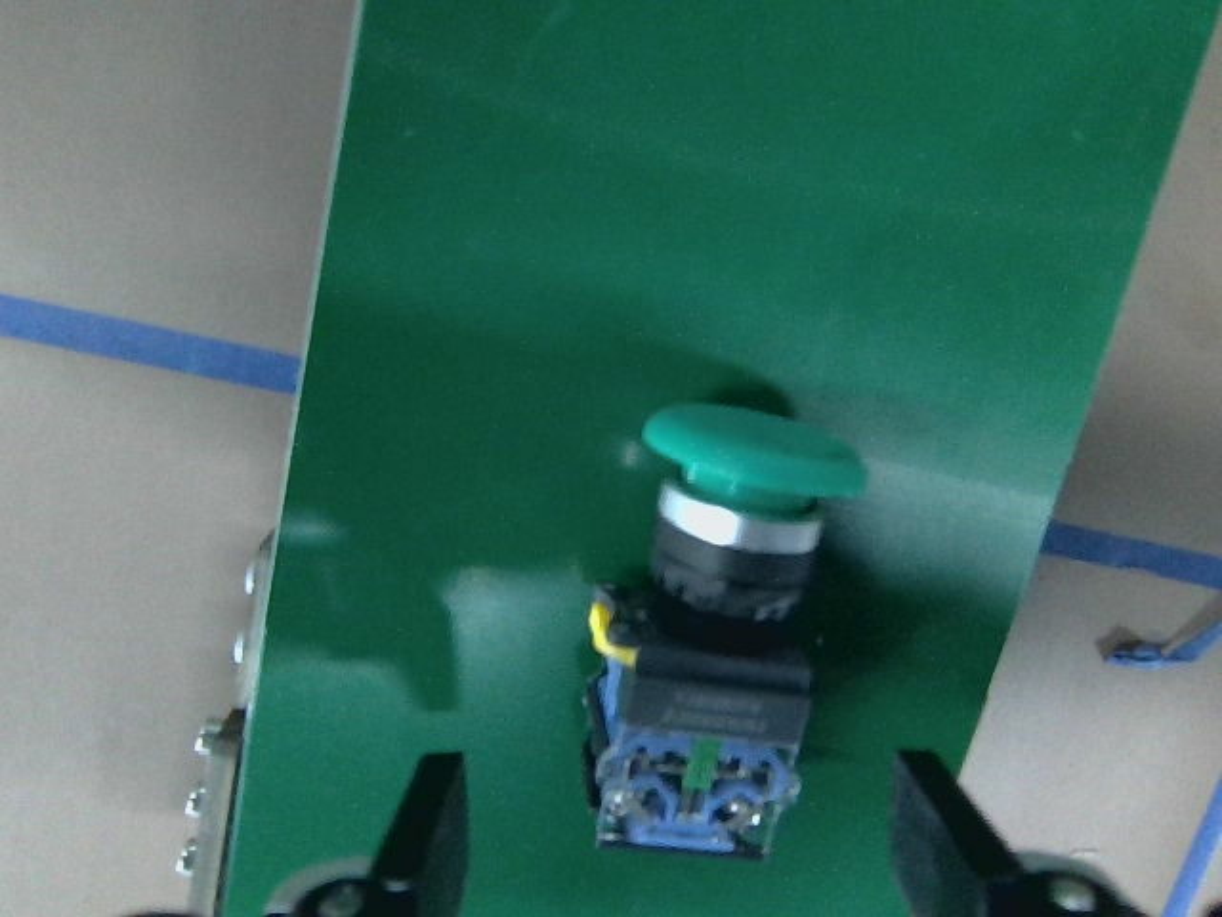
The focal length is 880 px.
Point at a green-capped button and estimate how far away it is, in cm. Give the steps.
Position in the image: (749, 459)
Edges: (644, 436), (864, 487)
Size in pixels = √((864 - 644)² + (487 - 436)²) = 226 px
True size ≈ 4.2 cm
Depth = focal length · true size / size in pixels = 880 · 4.2 / 226 = 16.4 cm
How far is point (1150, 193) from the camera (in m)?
0.167
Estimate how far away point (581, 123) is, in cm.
15.3
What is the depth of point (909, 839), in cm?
15.2
